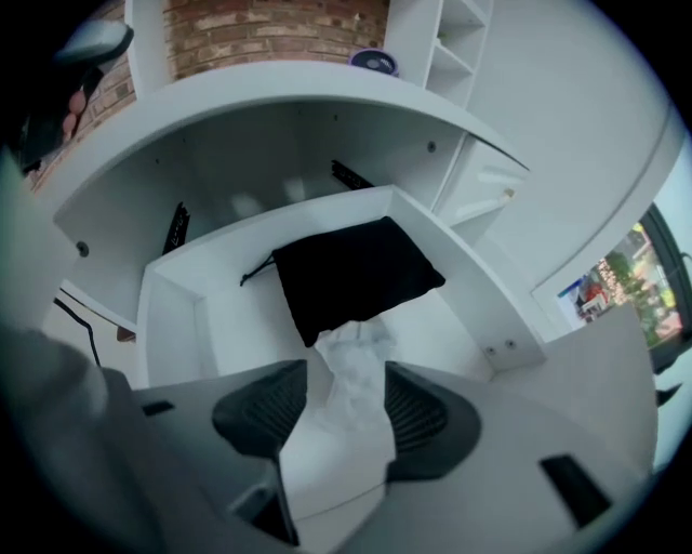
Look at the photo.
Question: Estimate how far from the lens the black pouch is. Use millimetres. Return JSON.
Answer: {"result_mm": 176}

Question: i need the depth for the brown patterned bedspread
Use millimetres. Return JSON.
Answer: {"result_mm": null}

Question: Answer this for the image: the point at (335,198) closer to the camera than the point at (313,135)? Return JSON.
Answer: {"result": true}

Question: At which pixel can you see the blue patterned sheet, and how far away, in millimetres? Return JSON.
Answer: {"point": null, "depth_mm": null}

